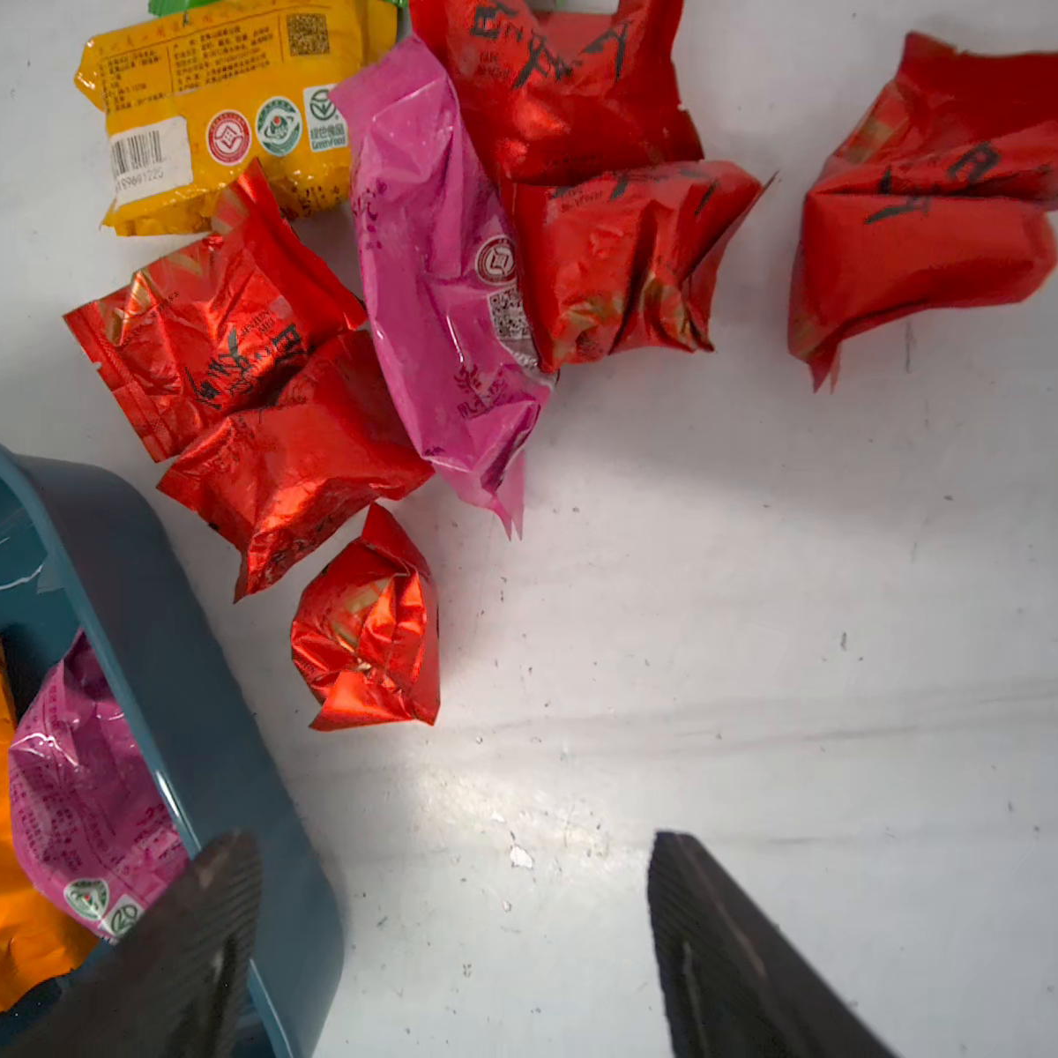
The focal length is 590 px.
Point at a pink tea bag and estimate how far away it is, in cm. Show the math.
Position in the image: (437, 251)
Edge pixels: (368, 309), (515, 270)
Span in pixels = sqrt((515 - 368)^2 + (309 - 270)^2) = 152 px
Real span ≈ 4.2 cm
Depth = focal length * real span / span in pixels = 590 * 4.2 / 152 = 16.3 cm
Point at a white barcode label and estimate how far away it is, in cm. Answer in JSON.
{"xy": [150, 152], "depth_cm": 19.4}
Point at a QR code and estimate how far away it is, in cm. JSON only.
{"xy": [302, 41], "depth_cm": 18.3}
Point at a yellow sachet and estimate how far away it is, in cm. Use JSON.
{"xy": [208, 85], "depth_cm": 18.9}
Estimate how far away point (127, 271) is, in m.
0.229
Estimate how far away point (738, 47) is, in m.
0.180
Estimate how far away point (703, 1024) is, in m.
0.080
